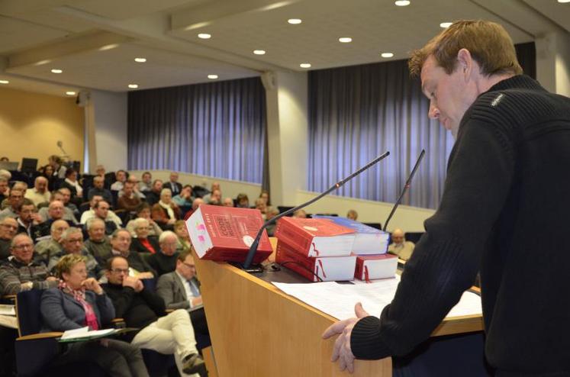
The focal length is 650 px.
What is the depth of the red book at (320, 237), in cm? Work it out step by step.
Edges: (275, 235), (354, 239)
Actual size parallel to the image plane ≈ 21.5 cm
Size in pixels = sqrt((354 - 275)^2 + (239 - 235)^2) = 79 px
Distance = focal length * actual size / size in pixels = 650 * 21.5 / 79 = 176.9 cm
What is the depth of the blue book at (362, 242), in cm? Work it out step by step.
Edges: (312, 217), (388, 244)
Actual size parallel to the image plane ≈ 22.7 cm
Size in pixels = sqrt((388 - 312)^2 + (244 - 217)^2) = 81 px
Distance = focal length * actual size / size in pixels = 650 * 22.7 / 81 = 182.2 cm
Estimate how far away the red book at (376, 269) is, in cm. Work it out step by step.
Edges: (355, 268), (398, 265)
Actual size parallel to the image plane ≈ 11.8 cm
Size in pixels = sqrt((398 - 355)^2 + (268 - 265)^2) = 43 px
Distance = focal length * actual size / size in pixels = 650 * 11.8 / 43 = 178.4 cm
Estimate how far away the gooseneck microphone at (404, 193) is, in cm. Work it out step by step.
Edges: (425, 150), (383, 231)
Actual size parallel to the image plane ≈ 25.6 cm
Size in pixels = sqrt((425 - 383)^2 + (231 - 150)^2) = 91 px
Distance = focal length * actual size / size in pixels = 650 * 25.6 / 91 = 182.9 cm
